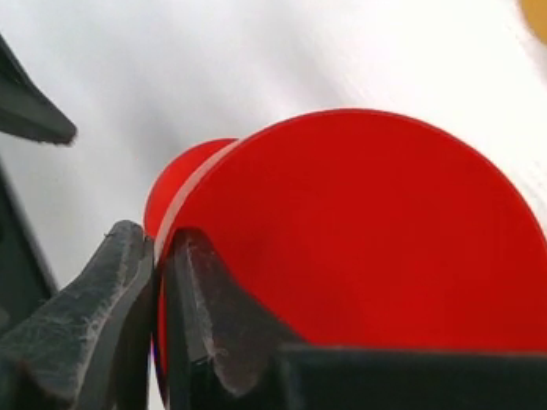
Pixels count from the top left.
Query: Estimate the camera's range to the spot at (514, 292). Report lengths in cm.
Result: 14.9 cm
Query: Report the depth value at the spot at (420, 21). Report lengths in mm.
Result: 390 mm
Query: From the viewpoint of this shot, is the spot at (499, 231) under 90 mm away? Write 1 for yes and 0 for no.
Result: 0
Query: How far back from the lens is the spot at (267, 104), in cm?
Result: 42.1 cm
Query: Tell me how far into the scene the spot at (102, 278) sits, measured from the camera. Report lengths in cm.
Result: 10.6 cm
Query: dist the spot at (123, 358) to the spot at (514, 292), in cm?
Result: 9.1 cm
